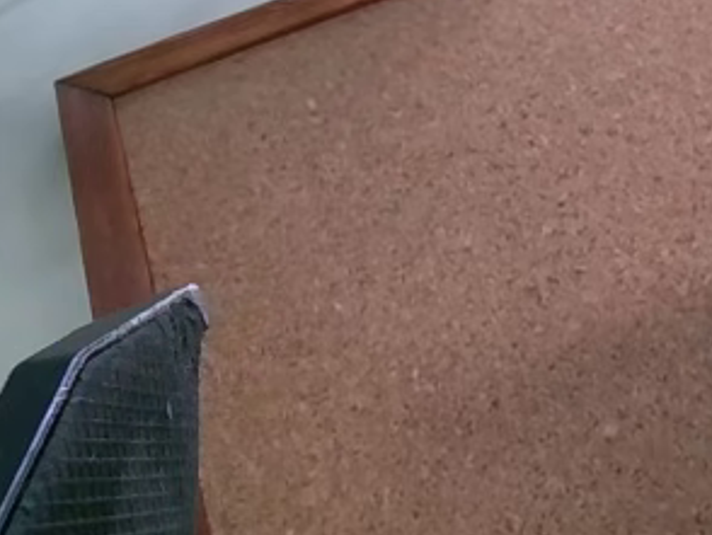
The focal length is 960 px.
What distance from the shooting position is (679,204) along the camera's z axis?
0.850ft

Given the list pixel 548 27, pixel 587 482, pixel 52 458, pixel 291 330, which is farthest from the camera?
pixel 548 27

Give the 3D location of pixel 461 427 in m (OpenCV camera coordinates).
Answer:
(0.026, 0.039, 0.233)

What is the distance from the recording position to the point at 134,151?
0.310 metres

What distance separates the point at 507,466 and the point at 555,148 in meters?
0.100

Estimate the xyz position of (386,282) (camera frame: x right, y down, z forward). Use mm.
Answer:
(9, 4, 262)

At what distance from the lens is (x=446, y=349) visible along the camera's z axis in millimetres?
246

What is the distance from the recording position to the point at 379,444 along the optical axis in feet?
0.769

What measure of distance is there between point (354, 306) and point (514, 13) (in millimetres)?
123

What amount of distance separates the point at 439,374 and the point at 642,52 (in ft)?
0.426

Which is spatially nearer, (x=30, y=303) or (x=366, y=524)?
(x=366, y=524)

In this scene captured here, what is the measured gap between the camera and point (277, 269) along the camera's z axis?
271mm

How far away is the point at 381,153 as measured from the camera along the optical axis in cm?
29.0

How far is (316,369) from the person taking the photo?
0.250m

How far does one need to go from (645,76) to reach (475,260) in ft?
0.281

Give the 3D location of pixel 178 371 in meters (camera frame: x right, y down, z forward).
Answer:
(-0.017, 0.010, 0.096)

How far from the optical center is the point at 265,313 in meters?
0.263

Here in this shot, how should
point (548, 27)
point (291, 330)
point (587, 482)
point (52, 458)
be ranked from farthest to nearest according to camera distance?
point (548, 27) > point (291, 330) > point (587, 482) > point (52, 458)

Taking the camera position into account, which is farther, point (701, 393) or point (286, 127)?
point (286, 127)

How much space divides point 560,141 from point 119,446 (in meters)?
0.220

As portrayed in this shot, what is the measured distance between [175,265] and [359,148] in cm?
6.5

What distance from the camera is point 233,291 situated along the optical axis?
269 mm
